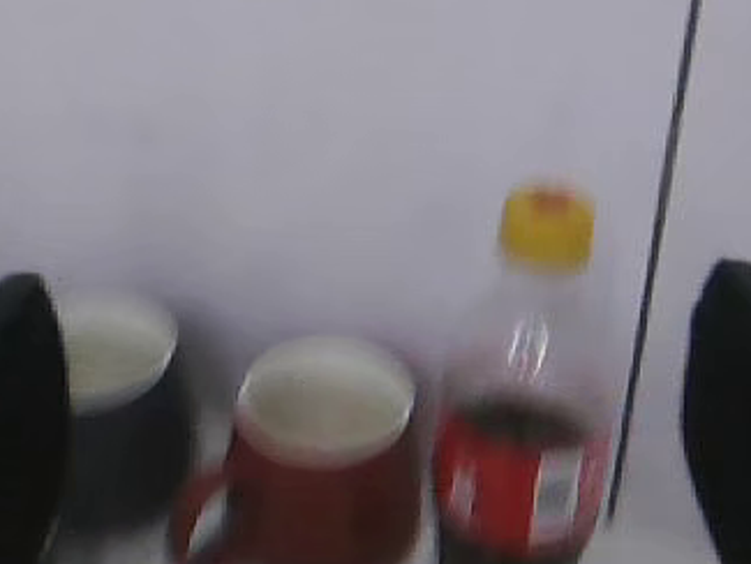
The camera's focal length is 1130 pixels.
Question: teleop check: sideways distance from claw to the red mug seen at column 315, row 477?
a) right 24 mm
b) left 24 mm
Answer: b

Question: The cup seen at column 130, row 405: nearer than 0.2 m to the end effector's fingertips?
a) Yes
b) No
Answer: b

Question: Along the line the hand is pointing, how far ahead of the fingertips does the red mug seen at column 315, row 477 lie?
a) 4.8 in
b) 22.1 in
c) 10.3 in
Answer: c

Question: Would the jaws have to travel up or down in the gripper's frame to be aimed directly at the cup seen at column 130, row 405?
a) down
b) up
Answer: a

